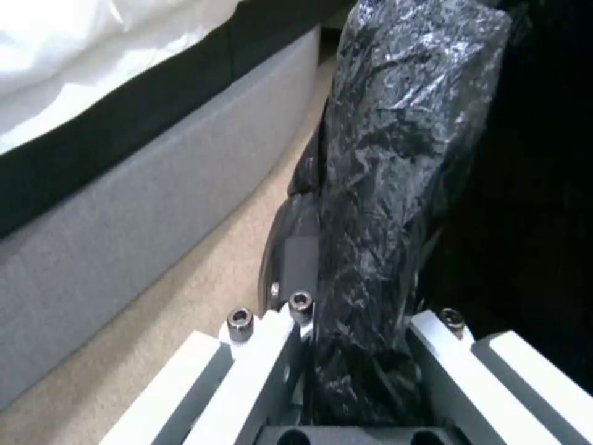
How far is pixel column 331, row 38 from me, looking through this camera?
Approximately 55.9 inches.
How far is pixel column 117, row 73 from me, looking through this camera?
Approximately 13.5 inches.
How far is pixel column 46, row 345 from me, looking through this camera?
Approximately 16.3 inches.
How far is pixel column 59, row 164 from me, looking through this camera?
Approximately 13.7 inches.
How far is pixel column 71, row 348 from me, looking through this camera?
Approximately 17.6 inches.
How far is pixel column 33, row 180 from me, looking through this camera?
Approximately 12.9 inches.
